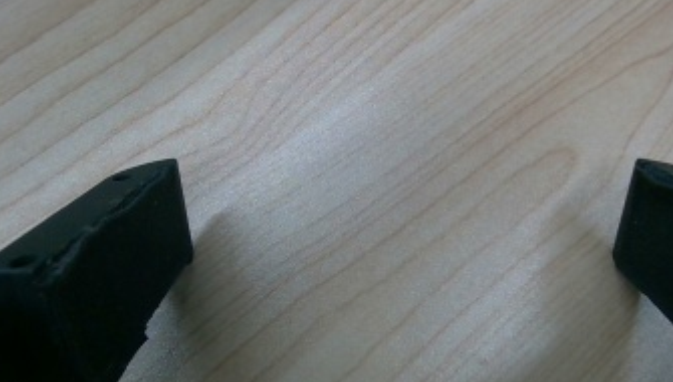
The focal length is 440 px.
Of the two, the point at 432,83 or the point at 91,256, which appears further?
the point at 432,83

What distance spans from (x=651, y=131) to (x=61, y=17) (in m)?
0.161

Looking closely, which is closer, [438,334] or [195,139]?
[438,334]

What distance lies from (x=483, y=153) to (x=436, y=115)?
0.60 inches

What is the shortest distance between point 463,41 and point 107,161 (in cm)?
9.6

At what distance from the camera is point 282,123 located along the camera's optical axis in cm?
11.1

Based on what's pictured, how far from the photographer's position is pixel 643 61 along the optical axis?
111mm

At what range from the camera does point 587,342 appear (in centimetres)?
8.8

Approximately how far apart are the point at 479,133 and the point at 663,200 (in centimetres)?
4.5

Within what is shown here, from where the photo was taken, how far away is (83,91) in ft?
0.386

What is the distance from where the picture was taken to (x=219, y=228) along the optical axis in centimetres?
10.2

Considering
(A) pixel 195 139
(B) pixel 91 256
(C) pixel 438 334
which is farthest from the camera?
(A) pixel 195 139

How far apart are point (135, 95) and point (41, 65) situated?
0.028 metres

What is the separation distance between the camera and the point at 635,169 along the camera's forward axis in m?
0.076

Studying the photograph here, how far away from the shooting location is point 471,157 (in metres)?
0.104

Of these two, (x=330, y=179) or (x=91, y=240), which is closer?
(x=91, y=240)

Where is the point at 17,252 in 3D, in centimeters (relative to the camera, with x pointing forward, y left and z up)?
(6.0, 4.2, -0.8)

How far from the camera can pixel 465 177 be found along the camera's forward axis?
10.3cm

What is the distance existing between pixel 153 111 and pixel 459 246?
83 millimetres

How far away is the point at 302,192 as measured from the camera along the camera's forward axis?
104mm

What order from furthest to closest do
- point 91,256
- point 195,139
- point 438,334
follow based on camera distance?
point 195,139, point 438,334, point 91,256

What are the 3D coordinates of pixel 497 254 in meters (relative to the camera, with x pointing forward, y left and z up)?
(0.096, -0.036, -0.014)

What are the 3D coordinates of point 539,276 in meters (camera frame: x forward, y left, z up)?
(0.093, -0.045, -0.019)
